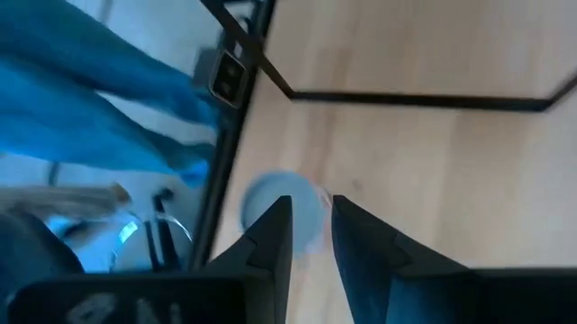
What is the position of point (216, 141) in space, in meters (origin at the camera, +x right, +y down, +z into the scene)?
(-0.076, -0.018, 0.307)

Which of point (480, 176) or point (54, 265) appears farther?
point (54, 265)

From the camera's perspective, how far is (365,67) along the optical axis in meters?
0.271

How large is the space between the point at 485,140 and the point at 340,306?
0.173m

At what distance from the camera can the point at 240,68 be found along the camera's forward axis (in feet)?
0.946

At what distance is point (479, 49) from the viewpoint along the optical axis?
0.238m

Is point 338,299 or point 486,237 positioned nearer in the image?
point 486,237

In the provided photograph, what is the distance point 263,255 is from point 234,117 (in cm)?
25.1

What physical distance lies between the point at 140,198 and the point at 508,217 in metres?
1.415

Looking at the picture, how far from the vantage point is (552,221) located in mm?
198

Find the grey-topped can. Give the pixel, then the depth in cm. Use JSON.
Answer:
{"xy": [306, 203], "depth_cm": 20.6}

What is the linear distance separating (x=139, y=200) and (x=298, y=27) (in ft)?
4.218

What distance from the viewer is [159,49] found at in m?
1.426

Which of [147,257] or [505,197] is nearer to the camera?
[505,197]

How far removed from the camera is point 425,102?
0.805 feet

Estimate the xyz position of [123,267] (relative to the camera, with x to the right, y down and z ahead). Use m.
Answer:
(-0.727, 0.477, 1.266)

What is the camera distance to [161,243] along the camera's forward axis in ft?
3.911

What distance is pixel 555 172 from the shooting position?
0.666ft
